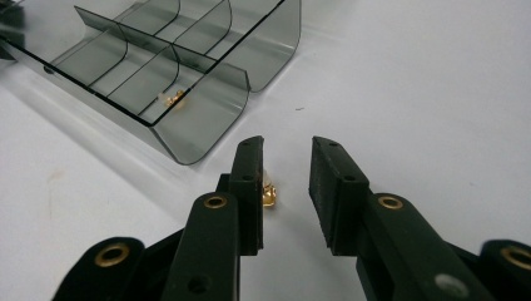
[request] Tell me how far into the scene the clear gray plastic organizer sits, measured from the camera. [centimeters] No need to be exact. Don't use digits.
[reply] nineteen centimetres
